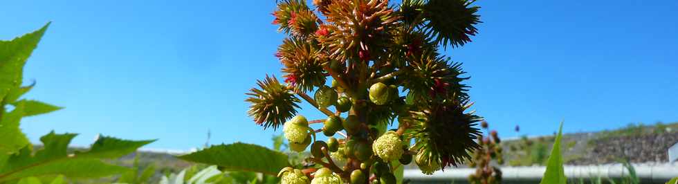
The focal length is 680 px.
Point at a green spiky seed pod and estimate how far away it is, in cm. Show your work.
Position in the image: (272, 103)
Edge pixels: (246, 93), (296, 111)
Size in pixels = sqrt((296 - 246)^2 + (111 - 93)^2) = 53 px
True size: about 2.1 cm
Distance from the camera = focal length * true size / size in pixels = 680 * 2.1 / 53 = 26.9 cm
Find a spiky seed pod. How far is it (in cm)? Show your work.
Position in the image: (444, 132)
Edge pixels: (406, 131), (479, 134)
Size in pixels = sqrt((479 - 406)^2 + (134 - 131)^2) = 73 px
True size: about 2.6 cm
Distance from the camera = focal length * true size / size in pixels = 680 * 2.6 / 73 = 24.2 cm
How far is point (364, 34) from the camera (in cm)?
24.0
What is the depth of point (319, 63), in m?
0.255
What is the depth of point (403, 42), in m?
0.255
